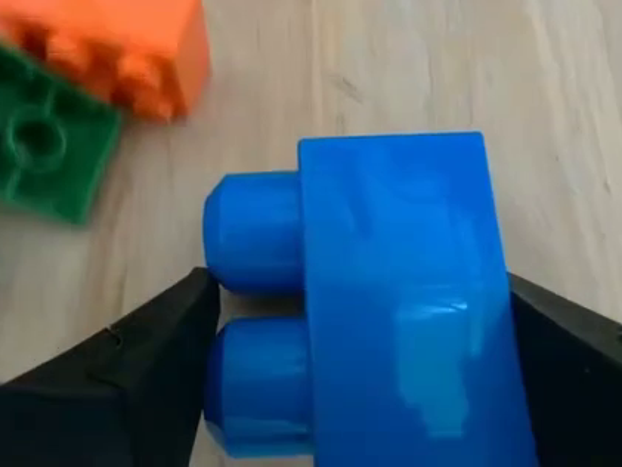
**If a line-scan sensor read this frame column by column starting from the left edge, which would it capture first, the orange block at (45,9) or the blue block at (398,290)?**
The orange block.

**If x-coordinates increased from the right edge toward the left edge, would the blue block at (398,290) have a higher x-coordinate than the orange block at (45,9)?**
No.

